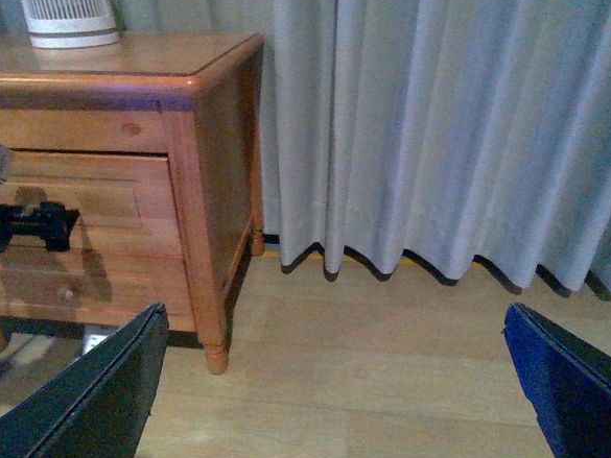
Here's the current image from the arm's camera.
- How far is the surface at (x=443, y=8) from me, looking through this camera, in cm? Digits only.
= 63.7
- Which has the larger distance to the camera, the nightstand near (x=175, y=79) or the surface at (x=513, y=237)?
= surface at (x=513, y=237)
- Distance from the surface at (x=22, y=391) to the nightstand near (x=175, y=79), in cm? Digits only.
= 63.3
- Could you tell me how far apart the surface at (x=476, y=176) and the surface at (x=513, y=237) really are, in cm? Digits only.
= 19.1
- For this image, determine the depth of the surface at (x=510, y=144). (Unit: cm) Digits only.
= 77.9
- Report the depth value at the surface at (x=424, y=302). (Unit: cm) Digits only.
= 91.8
- Tell me the distance between the camera and the surface at (x=476, y=176). (Unit: cm) Digits only.
= 75.7
